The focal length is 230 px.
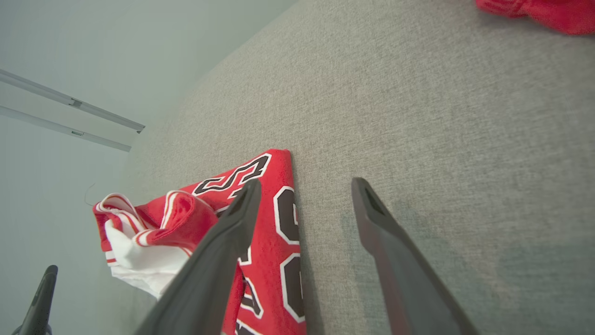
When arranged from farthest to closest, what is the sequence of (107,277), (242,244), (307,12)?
(107,277)
(307,12)
(242,244)

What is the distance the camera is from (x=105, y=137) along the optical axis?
901mm

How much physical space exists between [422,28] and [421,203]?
0.118m

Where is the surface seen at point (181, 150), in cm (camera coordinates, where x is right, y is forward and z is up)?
(-18.4, 36.1, 2.5)

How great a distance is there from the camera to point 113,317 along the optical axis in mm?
420

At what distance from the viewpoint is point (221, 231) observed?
0.254ft

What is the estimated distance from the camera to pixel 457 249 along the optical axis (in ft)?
0.364

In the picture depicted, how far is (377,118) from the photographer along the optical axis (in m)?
0.154

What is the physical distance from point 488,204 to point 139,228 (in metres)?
0.261

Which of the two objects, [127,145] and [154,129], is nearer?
[154,129]

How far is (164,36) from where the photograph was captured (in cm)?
62.4

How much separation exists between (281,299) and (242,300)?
32 millimetres

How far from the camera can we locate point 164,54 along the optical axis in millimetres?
677

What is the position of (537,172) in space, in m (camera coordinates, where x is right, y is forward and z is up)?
(0.108, 0.099, -0.003)

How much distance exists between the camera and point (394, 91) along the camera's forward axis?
0.497 feet

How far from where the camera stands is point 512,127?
10.8 cm

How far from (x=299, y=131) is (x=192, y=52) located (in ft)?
2.115

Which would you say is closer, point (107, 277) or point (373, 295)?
point (373, 295)

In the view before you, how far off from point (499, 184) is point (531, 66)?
62 millimetres

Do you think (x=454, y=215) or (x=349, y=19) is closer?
(x=454, y=215)

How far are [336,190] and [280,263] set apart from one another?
6.1 centimetres

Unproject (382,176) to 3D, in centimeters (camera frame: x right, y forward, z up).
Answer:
(5.3, 14.2, -0.7)

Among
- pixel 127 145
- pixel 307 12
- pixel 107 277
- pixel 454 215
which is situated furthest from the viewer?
pixel 127 145
